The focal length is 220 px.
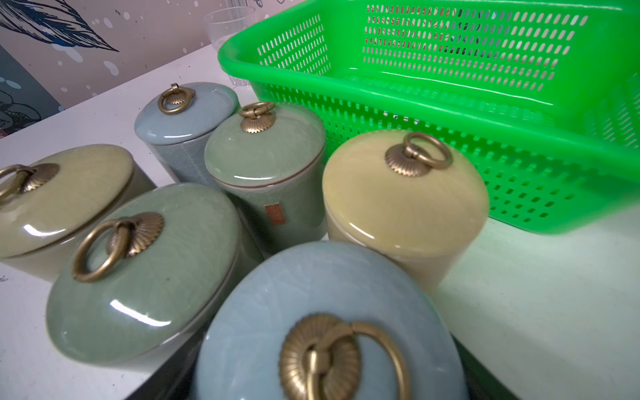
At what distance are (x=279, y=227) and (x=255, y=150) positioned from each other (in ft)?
0.17

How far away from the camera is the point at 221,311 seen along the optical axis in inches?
2.65

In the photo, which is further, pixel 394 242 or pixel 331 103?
pixel 331 103

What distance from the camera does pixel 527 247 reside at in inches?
6.88

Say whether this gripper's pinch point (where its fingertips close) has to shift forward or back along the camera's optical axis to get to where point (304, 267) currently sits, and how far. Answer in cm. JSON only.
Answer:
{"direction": "back", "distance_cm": 2.7}

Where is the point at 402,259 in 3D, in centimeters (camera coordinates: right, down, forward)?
(3.2, 2.2, 8.7)

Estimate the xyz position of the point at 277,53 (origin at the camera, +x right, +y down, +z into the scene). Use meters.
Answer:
(-0.051, -0.162, 0.270)

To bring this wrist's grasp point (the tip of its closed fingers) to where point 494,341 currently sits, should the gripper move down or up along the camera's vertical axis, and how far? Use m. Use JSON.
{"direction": "down", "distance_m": 0.033}

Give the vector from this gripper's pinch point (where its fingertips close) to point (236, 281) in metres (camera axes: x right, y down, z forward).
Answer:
(-0.037, -0.017, 0.002)

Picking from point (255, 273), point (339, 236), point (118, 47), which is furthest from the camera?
point (118, 47)

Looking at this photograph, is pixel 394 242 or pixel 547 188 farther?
pixel 547 188

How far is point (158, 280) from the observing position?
85mm

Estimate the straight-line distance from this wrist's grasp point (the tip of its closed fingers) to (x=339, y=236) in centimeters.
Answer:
3.7

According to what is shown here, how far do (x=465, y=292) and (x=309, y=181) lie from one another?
132 mm

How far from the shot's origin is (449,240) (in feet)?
0.29

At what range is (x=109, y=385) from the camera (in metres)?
0.14

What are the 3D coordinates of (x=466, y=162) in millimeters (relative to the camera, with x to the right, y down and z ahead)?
(68, -16, 104)

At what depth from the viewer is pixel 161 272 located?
8.7 cm

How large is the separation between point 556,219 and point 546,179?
0.04 m

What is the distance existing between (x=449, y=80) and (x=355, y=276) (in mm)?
351

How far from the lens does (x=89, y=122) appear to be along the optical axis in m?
0.36

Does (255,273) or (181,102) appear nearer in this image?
(255,273)

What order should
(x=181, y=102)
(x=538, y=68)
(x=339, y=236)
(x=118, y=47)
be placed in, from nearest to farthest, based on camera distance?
(x=339, y=236) → (x=181, y=102) → (x=538, y=68) → (x=118, y=47)

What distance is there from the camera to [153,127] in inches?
6.32

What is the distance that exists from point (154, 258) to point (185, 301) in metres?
0.02

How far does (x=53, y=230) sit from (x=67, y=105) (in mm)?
523

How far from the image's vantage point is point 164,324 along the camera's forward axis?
7.8 centimetres
